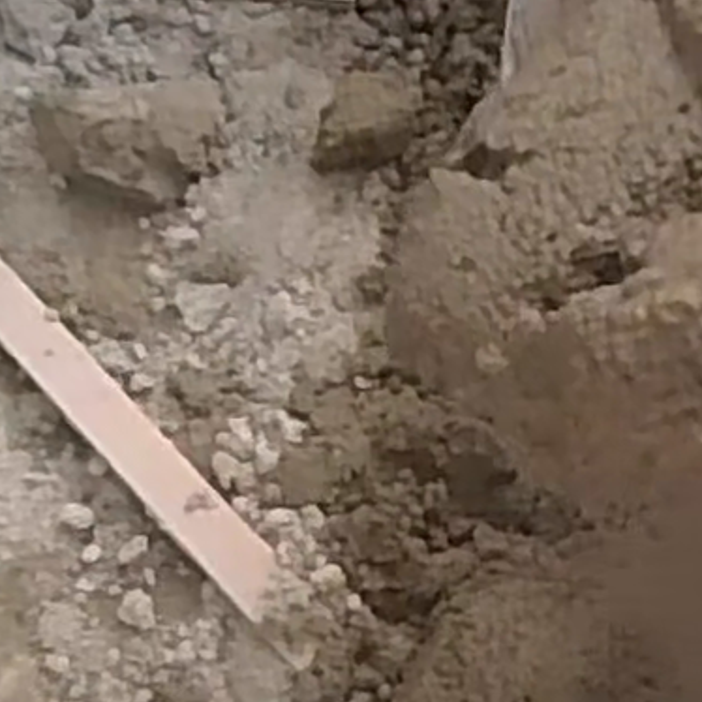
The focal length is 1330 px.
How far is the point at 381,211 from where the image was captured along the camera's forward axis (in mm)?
458

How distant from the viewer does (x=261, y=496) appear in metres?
0.429

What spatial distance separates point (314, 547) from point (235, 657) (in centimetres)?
4.4

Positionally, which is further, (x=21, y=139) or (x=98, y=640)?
(x=21, y=139)

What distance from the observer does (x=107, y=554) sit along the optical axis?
0.436 m

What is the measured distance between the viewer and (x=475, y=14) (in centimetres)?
47.5

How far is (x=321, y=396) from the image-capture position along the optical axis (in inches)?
17.05

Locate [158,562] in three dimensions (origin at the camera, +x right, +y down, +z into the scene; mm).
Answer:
(-63, 69, 432)

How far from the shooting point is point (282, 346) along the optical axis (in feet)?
1.470

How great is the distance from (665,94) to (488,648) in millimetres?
226

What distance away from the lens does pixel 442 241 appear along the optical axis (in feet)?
0.727

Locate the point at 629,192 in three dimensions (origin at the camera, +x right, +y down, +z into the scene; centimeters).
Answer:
(4.4, -2.5, 20.9)

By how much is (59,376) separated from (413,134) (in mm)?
144

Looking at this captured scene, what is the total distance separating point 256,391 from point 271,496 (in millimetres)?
38

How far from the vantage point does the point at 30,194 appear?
474mm

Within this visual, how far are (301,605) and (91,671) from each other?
0.236ft

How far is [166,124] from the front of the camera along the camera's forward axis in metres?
0.465

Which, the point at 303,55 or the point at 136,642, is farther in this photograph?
the point at 303,55

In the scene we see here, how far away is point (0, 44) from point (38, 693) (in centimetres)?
22.8

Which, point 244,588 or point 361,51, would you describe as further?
point 361,51

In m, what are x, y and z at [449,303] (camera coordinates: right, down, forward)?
(0.016, -0.008, 0.219)
